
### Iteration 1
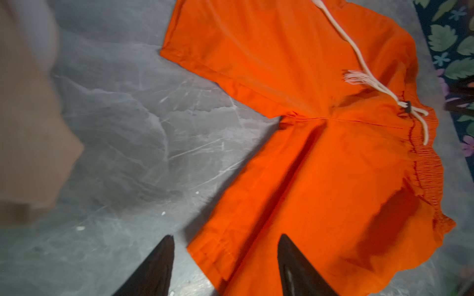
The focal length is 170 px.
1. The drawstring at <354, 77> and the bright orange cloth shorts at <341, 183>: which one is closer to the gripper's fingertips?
The bright orange cloth shorts

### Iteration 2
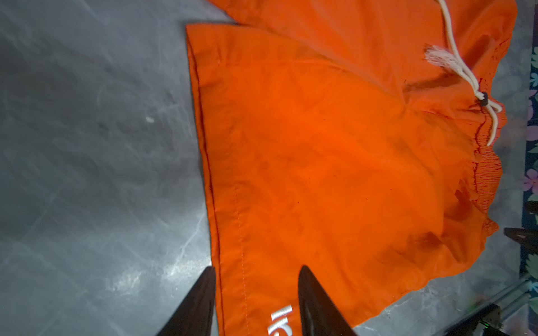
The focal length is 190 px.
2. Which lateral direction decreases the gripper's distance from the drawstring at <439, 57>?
Right
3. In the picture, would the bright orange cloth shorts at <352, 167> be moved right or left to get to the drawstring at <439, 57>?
Right
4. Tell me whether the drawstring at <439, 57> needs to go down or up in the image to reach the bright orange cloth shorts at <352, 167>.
Down
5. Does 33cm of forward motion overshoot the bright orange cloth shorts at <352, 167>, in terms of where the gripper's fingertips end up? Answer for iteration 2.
Yes
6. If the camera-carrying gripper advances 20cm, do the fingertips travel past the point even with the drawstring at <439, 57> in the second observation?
No
